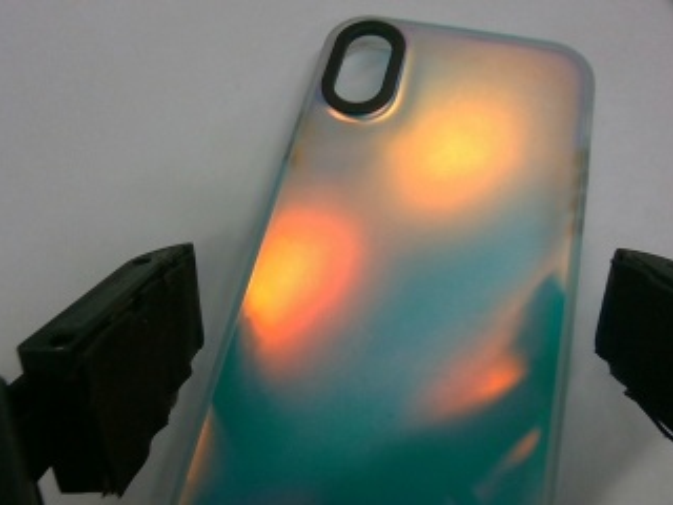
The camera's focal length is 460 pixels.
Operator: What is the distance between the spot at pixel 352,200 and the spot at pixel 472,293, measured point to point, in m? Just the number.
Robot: 0.032
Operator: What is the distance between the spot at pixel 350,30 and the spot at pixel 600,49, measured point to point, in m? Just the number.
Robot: 0.075
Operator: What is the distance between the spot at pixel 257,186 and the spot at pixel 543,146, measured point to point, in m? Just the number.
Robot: 0.072
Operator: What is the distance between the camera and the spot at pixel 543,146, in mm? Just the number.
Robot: 104
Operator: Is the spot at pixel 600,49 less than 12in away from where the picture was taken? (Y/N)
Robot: Y
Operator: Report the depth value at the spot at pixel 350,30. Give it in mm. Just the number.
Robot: 130
